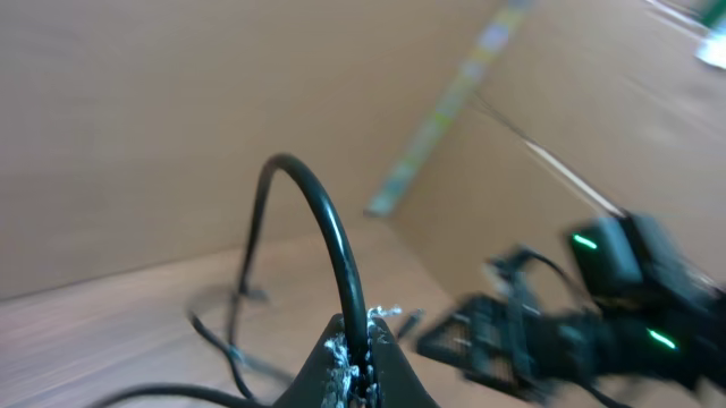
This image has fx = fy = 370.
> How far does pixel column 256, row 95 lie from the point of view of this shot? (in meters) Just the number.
0.571
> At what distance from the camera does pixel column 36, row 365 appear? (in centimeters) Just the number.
51.1
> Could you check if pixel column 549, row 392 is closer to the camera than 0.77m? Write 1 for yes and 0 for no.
1
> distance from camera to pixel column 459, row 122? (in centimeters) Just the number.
91.9
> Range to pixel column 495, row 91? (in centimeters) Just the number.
84.8
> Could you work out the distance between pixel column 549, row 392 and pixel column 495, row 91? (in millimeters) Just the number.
688
